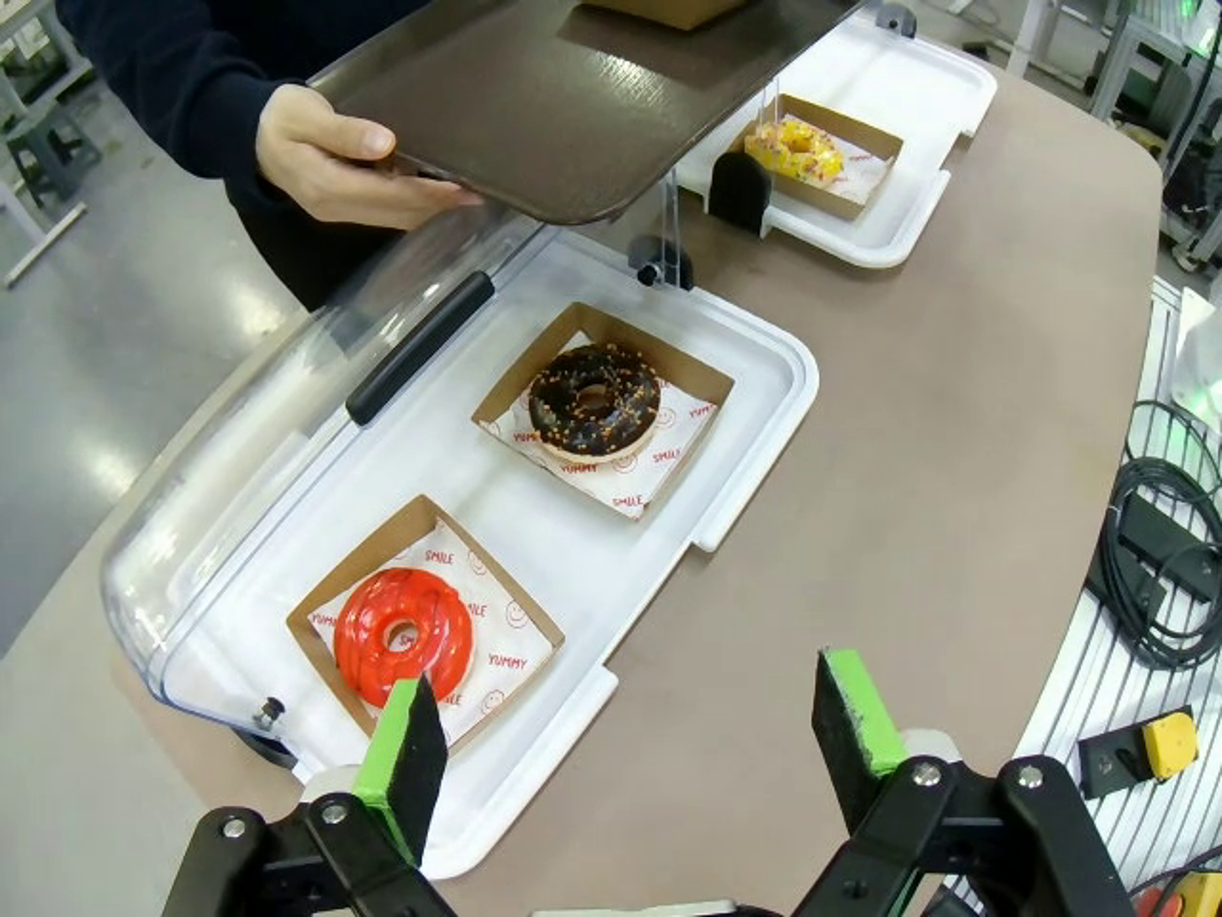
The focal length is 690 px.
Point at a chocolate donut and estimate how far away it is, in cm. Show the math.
Pixel: (596, 400)
Edges: (529, 412), (660, 392)
Apparent span = sqrt((660 - 529)^2 + (412 - 392)^2) = 133 px
Actual span ≈ 9.2 cm
Distance from the camera = focal length * actual span / apparent span = 690 * 9.2 / 133 = 47.7 cm
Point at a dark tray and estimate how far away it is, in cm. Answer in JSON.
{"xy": [461, 67], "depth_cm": 41.3}
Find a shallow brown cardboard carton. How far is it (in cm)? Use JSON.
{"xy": [417, 516], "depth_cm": 45.5}
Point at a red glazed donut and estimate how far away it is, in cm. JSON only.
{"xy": [396, 597], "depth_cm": 42.2}
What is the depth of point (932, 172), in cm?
59.6
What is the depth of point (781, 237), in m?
0.587
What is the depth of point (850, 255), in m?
0.540
